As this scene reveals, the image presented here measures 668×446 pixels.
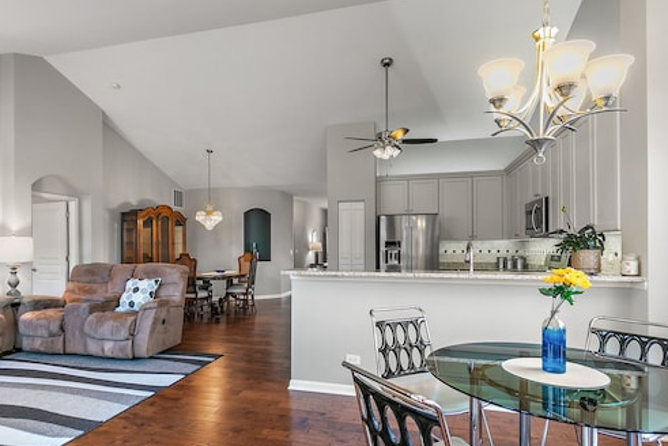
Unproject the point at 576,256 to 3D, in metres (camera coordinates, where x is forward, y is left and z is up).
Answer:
(2.99, -1.69, -0.25)

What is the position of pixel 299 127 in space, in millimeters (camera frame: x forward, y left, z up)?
(6643, 584, 1562)

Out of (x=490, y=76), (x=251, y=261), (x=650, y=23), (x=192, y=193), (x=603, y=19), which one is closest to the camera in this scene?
(x=490, y=76)

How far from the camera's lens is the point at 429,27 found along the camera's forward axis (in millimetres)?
4480

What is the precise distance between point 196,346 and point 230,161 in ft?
14.0

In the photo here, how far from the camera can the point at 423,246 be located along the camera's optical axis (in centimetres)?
623

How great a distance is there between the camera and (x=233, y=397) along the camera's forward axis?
3056mm

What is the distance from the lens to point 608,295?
9.51 ft

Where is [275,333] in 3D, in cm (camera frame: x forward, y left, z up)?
(546, 83, -155)

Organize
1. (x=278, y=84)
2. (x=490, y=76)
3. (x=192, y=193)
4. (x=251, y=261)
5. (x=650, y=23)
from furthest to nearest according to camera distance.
1. (x=192, y=193)
2. (x=251, y=261)
3. (x=278, y=84)
4. (x=650, y=23)
5. (x=490, y=76)

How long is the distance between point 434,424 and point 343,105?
5415mm

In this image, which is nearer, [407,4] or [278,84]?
[407,4]

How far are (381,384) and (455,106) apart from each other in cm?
529

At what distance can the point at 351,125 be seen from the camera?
20.9 feet

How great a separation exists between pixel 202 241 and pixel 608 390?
888cm

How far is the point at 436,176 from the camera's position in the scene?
264 inches

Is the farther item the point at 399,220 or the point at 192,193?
the point at 192,193

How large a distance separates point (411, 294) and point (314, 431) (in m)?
1.26

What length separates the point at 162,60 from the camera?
17.6ft

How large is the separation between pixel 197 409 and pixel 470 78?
4.74 meters

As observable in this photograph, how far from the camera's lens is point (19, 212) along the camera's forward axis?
485 centimetres

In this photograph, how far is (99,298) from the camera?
453 centimetres

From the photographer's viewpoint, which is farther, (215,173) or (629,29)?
(215,173)
